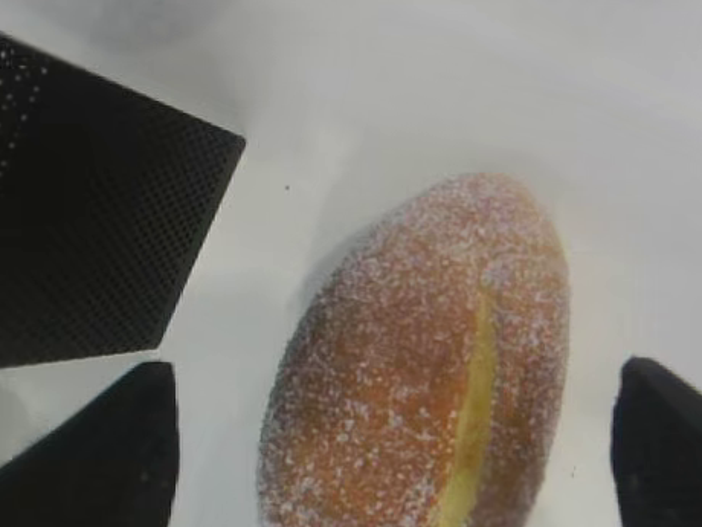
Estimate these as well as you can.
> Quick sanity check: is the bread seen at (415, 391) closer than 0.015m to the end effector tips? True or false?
False
